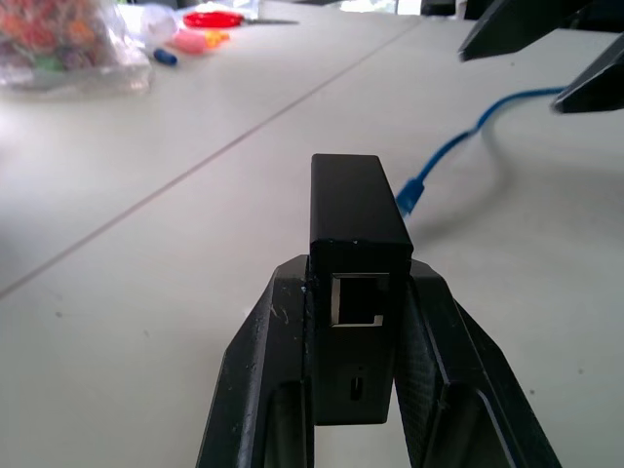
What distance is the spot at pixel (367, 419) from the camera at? Around 3.4 in
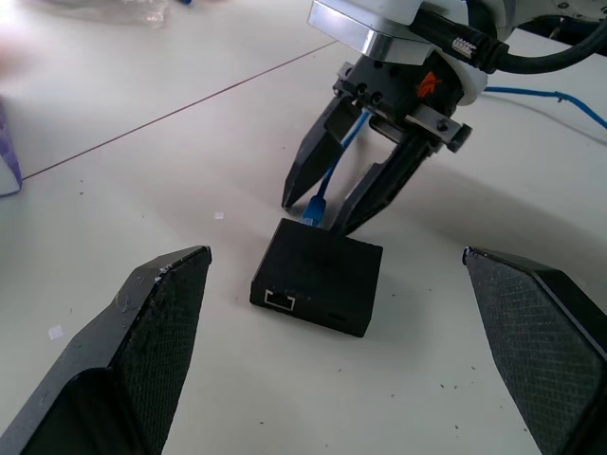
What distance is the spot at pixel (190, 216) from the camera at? Around 7.7 in
